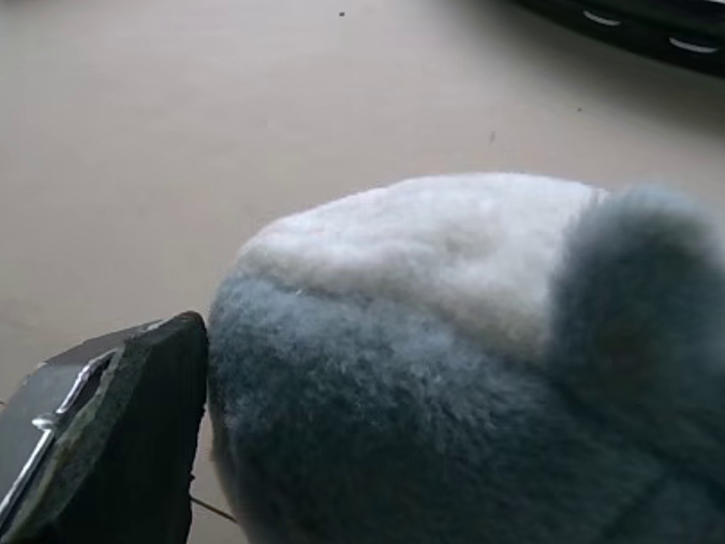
What distance is the fuzzy grey-blue charm at pixel <506, 424> from the camera at? Reply in plain English. The camera sees the fuzzy grey-blue charm at pixel <506, 424> at a depth of 6.8 cm.
Tell me which of point <61, 167> and point <433, 361> is more distant from the lens. Reply in plain English. Comparing point <433, 361> and point <61, 167>, the more distant object is point <61, 167>.
Looking at this photo, what's the depth of point <38, 272>? Reply in plain English. The range from the camera to point <38, 272> is 18.5 cm.
